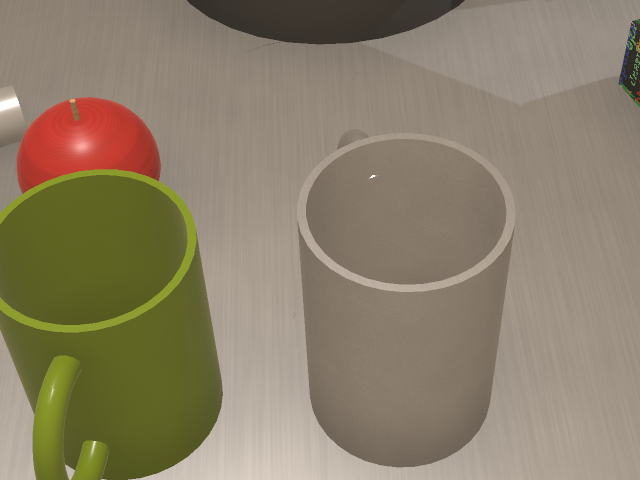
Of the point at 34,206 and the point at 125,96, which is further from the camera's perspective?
the point at 125,96

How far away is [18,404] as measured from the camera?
1.503 ft

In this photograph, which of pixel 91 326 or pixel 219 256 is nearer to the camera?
pixel 91 326

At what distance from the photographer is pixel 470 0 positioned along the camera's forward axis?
2.052 ft

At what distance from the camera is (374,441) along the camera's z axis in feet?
1.387

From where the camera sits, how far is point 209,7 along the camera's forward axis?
61.7 centimetres

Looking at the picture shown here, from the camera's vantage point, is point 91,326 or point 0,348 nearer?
point 91,326

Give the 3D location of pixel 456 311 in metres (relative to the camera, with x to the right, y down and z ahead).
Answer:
(0.044, 0.023, 0.367)

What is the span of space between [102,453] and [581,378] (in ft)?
0.625

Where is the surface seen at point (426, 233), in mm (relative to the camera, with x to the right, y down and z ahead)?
(41, -2, 435)

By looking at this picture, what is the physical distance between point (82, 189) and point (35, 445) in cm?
10.0

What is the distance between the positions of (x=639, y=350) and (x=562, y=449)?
0.195 ft

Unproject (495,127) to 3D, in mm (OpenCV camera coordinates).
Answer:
(86, -55, 557)

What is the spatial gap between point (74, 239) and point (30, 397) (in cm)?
6.1

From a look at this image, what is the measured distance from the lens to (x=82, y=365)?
1.239 ft

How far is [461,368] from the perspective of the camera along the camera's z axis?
39.4 centimetres

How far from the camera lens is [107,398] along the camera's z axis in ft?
1.289

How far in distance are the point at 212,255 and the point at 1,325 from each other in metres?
0.140

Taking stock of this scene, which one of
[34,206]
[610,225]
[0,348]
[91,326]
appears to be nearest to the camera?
[91,326]

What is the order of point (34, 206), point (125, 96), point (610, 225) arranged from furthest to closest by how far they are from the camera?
1. point (125, 96)
2. point (610, 225)
3. point (34, 206)

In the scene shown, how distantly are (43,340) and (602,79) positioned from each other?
33.3cm

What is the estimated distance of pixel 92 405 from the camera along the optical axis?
39.6cm

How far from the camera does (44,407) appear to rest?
1.185ft
